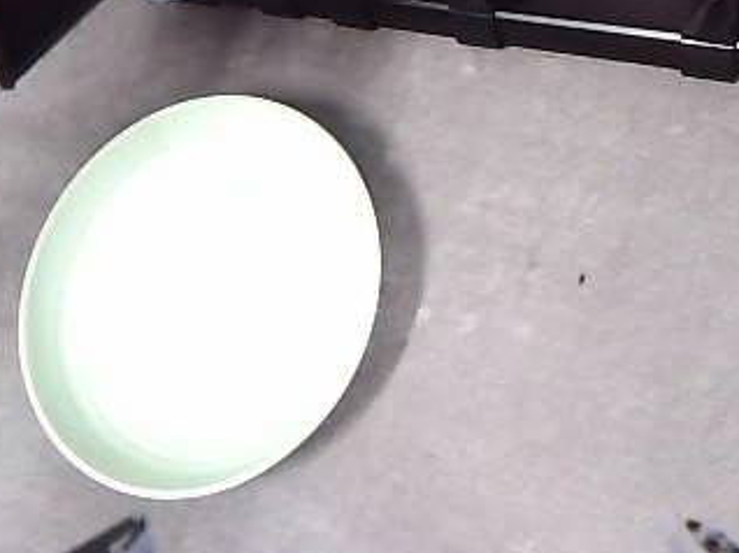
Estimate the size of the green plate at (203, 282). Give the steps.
True size ≈ 19.9 cm
Edge pixels: (107, 485), (293, 113)
Size in the image = √((293 − 107)² + (485 − 113)²) = 416 px
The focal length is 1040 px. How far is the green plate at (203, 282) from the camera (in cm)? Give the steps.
Depth = focal length × true size ÷ size in the image = 1040 × 19.9 ÷ 416 = 49.8 cm
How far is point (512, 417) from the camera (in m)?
0.46
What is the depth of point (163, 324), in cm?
53.3
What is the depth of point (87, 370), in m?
0.54
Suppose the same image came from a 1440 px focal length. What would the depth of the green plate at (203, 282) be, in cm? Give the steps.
Depth = focal length × true size ÷ size in the image = 1440 × 19.9 ÷ 416 = 68.9 cm
